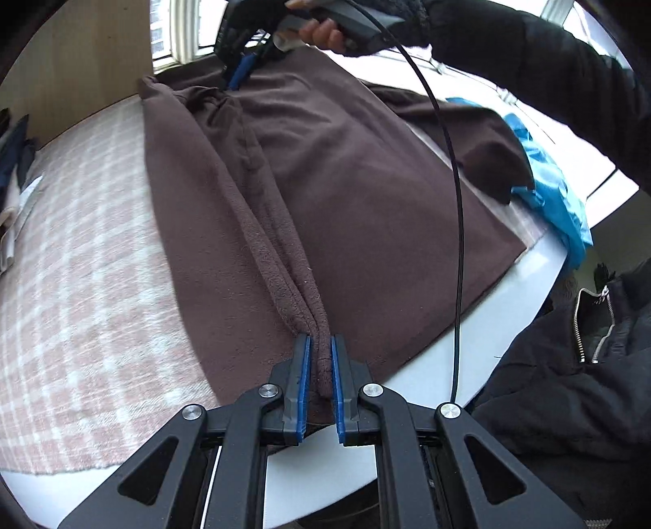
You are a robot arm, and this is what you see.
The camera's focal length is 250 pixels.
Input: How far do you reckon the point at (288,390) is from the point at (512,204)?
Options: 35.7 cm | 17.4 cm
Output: 35.7 cm
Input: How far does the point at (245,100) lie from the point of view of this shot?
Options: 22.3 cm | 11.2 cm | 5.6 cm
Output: 22.3 cm
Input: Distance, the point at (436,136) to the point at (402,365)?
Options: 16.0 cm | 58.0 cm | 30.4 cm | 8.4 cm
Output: 30.4 cm
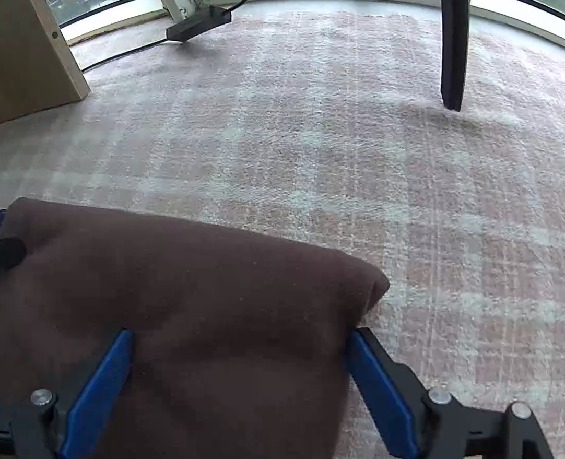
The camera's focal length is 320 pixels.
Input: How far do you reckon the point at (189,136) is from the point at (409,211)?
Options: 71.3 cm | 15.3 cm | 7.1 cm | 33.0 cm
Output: 15.3 cm
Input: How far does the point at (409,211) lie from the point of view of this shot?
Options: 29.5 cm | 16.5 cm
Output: 16.5 cm
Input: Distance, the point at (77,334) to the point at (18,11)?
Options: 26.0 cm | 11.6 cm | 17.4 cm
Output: 26.0 cm
